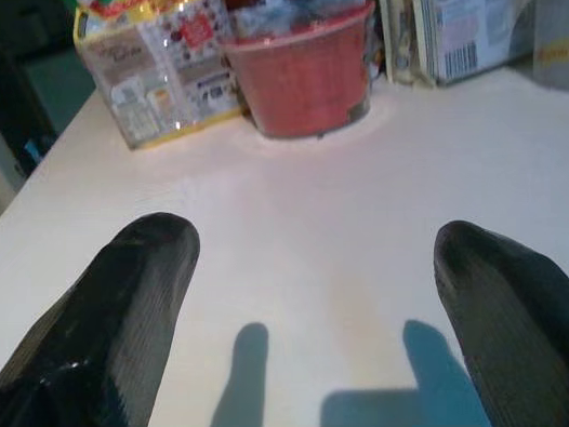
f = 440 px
Determine the distance from the snack bag @ (149, 55) to the point at (269, 203).
~21.3cm
Give an estimate of the distance between the point at (409, 335) and the point at (229, 378).
~7.2cm
I want the depth gap: how far behind the point at (409, 335) is the snack bag @ (149, 55)?
~22.8cm
what is distance of the point at (334, 224) to the camera
~24.9cm
Need depth of the point at (269, 203) from the camera.
~28.7cm
Work out how far the point at (229, 378) is from the camera's viewpoint.
~17.6cm
How far does the camera sit from the point at (326, 37)?
~31.9cm
